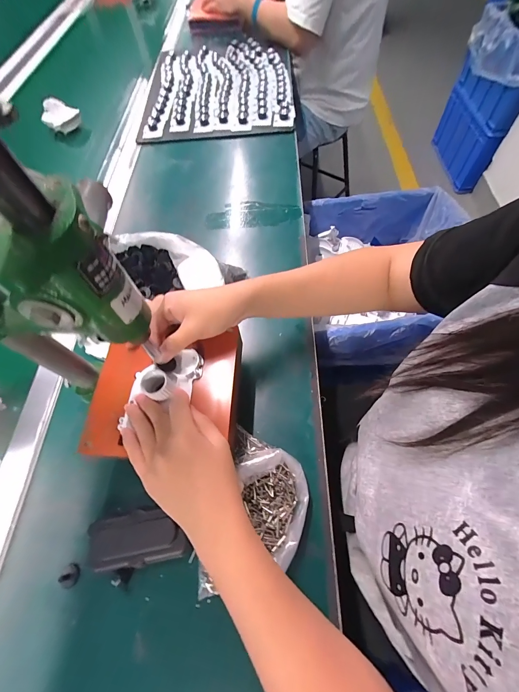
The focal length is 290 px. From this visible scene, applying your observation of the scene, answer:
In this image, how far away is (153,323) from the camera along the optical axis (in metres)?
0.30

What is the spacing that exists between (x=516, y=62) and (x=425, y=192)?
810 mm

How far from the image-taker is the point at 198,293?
1.006 feet

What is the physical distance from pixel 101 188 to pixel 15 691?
0.45 meters

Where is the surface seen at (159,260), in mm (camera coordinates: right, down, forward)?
(-157, -133, 455)

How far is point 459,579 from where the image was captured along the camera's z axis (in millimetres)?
184

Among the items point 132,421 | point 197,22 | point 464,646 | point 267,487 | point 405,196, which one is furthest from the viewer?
point 197,22

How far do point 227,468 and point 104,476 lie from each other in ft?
0.65

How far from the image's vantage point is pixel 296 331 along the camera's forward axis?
1.372 ft

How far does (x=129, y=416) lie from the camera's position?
0.956 feet

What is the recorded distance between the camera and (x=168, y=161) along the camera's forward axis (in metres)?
0.60

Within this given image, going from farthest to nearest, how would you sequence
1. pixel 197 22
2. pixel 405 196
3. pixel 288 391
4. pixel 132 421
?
pixel 197 22 → pixel 405 196 → pixel 288 391 → pixel 132 421

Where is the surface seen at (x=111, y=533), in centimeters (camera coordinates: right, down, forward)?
(-15.0, 19.0, 29.5)

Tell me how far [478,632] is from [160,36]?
1871 millimetres

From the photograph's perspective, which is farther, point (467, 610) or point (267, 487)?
point (267, 487)

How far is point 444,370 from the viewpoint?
0.24 metres

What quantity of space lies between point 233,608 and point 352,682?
0.326 ft

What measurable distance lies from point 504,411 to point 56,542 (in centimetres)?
43.9

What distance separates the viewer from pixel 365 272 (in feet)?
1.15

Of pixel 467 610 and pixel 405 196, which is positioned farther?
pixel 405 196

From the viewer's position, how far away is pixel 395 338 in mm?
585

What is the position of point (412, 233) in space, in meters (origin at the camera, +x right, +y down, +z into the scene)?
(0.419, -0.308, 0.798)

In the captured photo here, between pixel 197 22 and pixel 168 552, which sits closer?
pixel 168 552
